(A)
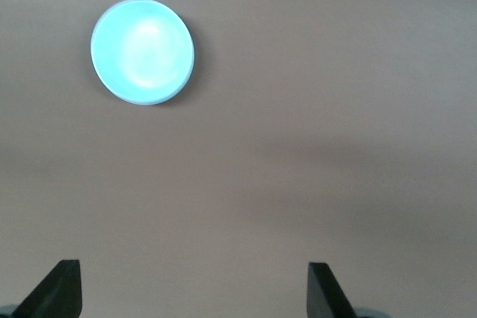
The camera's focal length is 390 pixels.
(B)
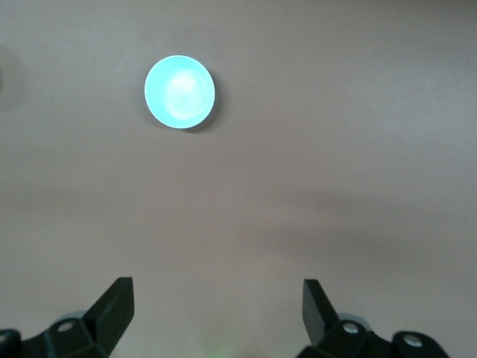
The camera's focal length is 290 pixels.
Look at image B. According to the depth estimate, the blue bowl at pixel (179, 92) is 21 inches from the camera.
